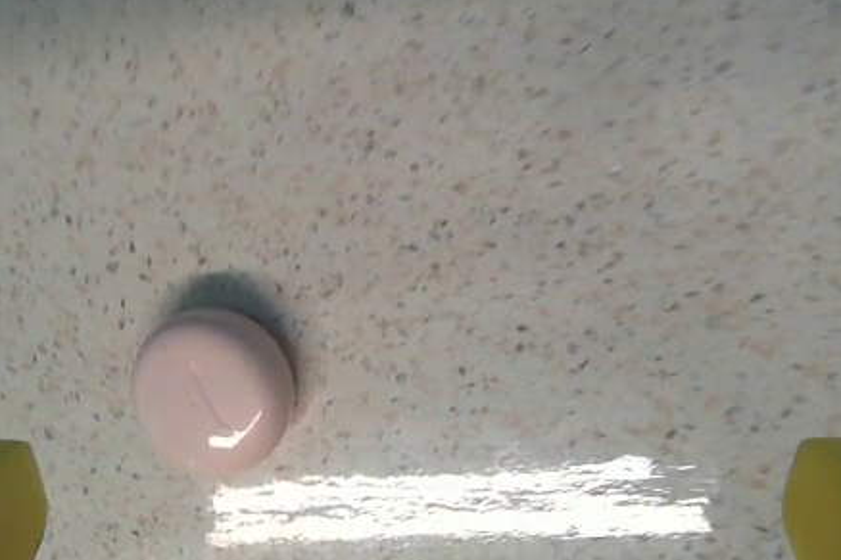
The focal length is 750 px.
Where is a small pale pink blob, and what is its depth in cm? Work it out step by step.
Pixel: (212, 374)
Edge pixels: (176, 317), (251, 466)
Span in pixels = √((251 - 176)² + (466 - 317)²) = 167 px
True span ≈ 4.8 cm
Distance from the camera = focal length · true span / span in pixels = 750 · 4.8 / 167 = 21.6 cm
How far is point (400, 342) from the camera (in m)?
0.215
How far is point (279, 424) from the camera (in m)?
0.214
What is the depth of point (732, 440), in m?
0.195
